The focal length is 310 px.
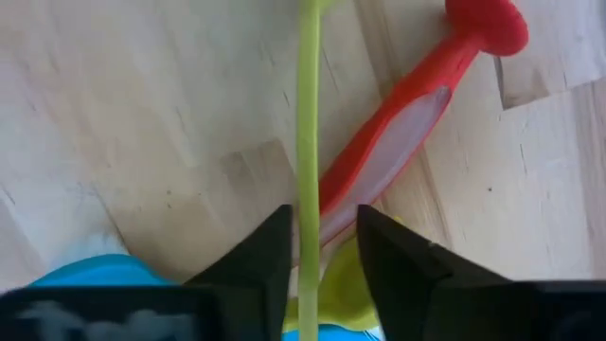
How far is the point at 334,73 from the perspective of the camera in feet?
0.393

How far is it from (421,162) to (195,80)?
0.323 feet

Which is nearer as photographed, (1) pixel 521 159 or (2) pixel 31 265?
(1) pixel 521 159

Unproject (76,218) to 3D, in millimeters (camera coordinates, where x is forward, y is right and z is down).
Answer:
(144, -107, 22)

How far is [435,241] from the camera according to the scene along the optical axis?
0.138m

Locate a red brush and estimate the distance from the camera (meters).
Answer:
(407, 123), 0.107 meters

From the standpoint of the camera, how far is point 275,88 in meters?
0.123

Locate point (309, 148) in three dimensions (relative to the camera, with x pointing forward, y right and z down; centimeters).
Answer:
(12.2, 0.3, -0.9)

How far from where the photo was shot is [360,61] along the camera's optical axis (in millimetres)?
118

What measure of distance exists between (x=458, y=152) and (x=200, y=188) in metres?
0.111

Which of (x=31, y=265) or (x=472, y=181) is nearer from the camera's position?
(x=472, y=181)

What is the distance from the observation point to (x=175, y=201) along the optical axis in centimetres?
13.9

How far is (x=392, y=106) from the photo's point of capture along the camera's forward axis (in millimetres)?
106

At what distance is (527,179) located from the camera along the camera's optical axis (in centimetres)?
12.8

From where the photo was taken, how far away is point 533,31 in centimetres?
11.2

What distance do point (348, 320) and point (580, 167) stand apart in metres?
0.113

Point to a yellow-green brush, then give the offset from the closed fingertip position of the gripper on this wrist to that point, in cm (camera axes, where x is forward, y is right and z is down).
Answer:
(308, 142), offset (1.3, -0.8, -3.0)

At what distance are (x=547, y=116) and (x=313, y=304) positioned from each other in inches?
4.62
